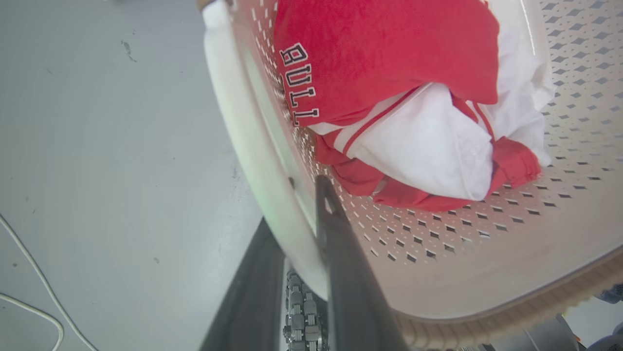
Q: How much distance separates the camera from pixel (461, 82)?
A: Pixel (461, 82) sits 148 millimeters from the camera.
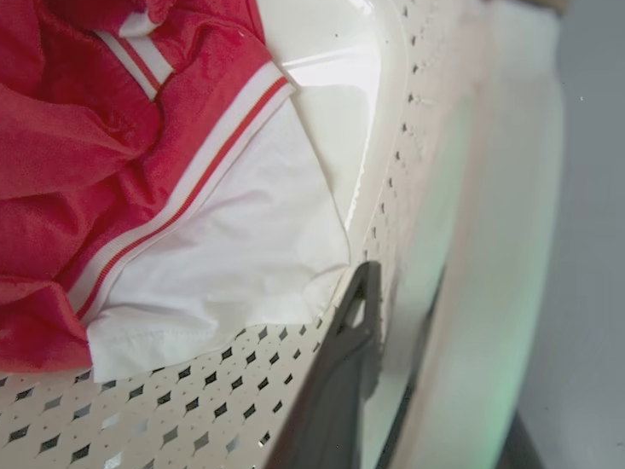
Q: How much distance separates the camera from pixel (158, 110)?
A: Pixel (158, 110) sits 223 millimeters from the camera.
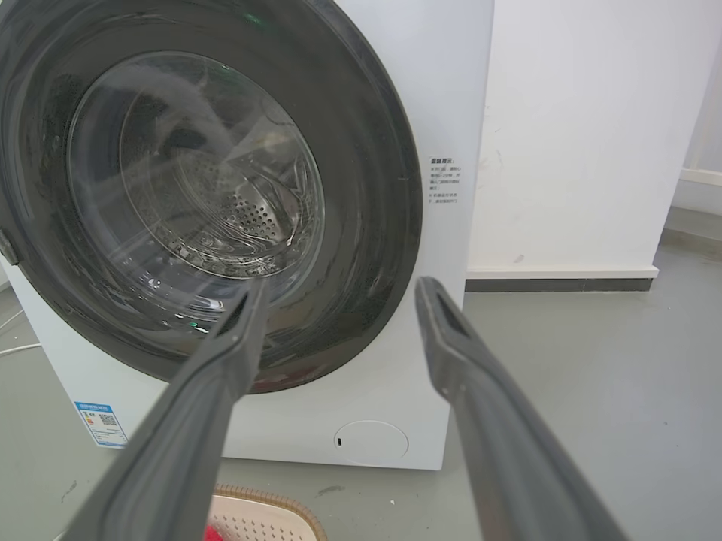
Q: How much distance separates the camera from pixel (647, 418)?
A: Pixel (647, 418) sits 693 millimeters from the camera.
